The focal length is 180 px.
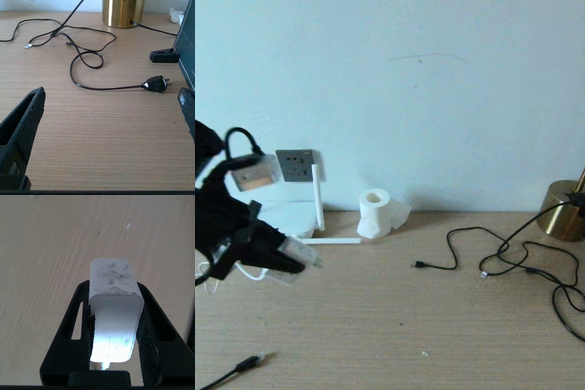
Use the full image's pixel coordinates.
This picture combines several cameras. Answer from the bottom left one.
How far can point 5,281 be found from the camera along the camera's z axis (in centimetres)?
29.8

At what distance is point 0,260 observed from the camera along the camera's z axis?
11.72 inches

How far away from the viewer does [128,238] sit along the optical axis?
0.848 feet

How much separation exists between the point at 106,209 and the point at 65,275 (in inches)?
4.56

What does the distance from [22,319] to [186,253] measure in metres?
0.270

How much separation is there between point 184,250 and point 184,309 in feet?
0.288

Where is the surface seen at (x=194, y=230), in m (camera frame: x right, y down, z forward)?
(0.148, -0.095, 0.270)

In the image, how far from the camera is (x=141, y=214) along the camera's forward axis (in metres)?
0.261

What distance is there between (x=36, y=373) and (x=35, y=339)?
0.188 feet

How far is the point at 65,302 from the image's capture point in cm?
29.3

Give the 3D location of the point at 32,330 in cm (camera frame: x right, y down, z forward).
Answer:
(-10.3, 6.1, 27.8)

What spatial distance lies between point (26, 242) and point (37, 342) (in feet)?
0.543

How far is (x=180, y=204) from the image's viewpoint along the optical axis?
27.4 cm

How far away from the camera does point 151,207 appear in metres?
0.264

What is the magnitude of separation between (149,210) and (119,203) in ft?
0.149

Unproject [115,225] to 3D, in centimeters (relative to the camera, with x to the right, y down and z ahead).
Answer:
(2.7, -9.9, 26.1)

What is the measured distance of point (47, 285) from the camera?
0.268 m

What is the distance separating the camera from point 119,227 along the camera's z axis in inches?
10.31
